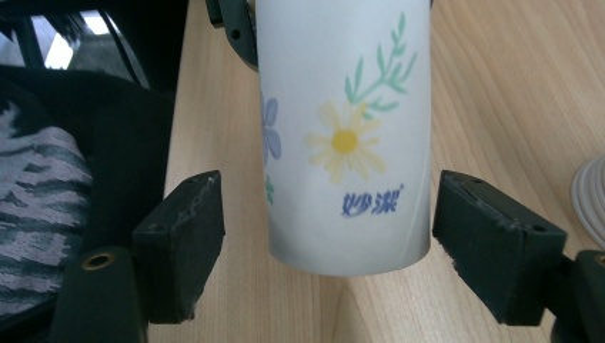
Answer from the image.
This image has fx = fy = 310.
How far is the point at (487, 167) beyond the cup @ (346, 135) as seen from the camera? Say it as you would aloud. one hundred thirteen millimetres
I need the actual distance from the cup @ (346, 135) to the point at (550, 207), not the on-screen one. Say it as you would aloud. one hundred sixty-nine millimetres
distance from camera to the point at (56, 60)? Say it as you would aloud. one thousand seventy-five millimetres
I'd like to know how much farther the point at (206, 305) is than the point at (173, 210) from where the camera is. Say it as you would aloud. eighty-four millimetres
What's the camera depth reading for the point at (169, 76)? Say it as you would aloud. four hundred forty-two millimetres
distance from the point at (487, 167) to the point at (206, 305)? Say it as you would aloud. one hundred eighty-one millimetres
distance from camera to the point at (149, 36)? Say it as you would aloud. three hundred eighty-five millimetres
